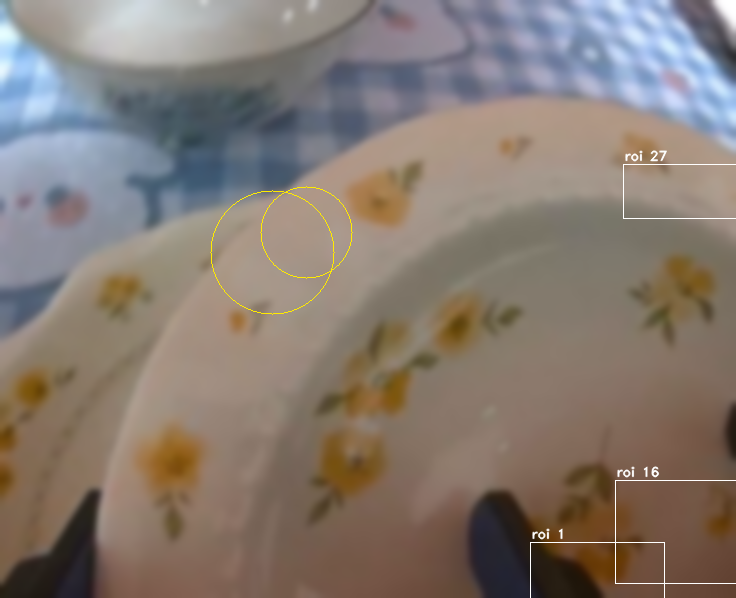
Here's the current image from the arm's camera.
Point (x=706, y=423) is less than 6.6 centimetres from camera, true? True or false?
False
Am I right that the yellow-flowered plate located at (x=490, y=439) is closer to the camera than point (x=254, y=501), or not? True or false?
False
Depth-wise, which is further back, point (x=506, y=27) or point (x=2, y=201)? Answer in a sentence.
Point (x=506, y=27) sits farther back.
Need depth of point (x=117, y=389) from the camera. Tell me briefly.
Close to 15.7 centimetres.
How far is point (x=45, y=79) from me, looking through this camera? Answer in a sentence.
I'd say 22.9 centimetres.
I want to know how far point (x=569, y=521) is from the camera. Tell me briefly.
Roughly 12.6 centimetres.
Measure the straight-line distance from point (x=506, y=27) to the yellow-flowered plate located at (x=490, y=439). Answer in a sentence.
It's about 25.2 centimetres.
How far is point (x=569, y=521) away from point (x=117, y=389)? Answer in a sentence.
That's roughly 12.2 centimetres.
